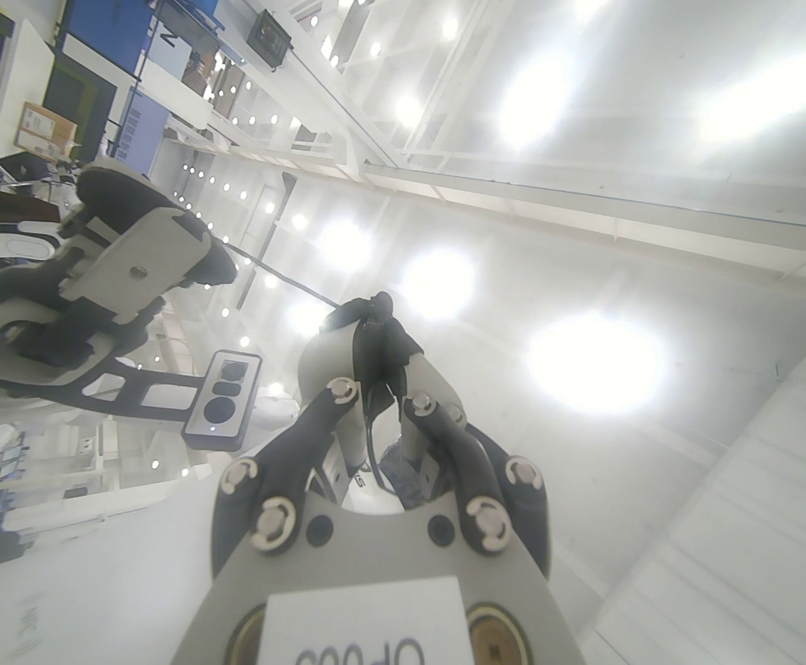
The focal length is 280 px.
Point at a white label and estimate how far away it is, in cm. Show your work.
Pixel: (412, 622)
Opposite edges: (264, 620), (465, 620)
Size in the image = 465 - 264 = 201 px
True size ~ 3.5 cm
Depth = focal length * true size / size in the image = 280 * 3.5 / 201 = 4.9 cm
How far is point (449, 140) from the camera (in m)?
4.268
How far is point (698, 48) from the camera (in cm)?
246.8
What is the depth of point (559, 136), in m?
3.310
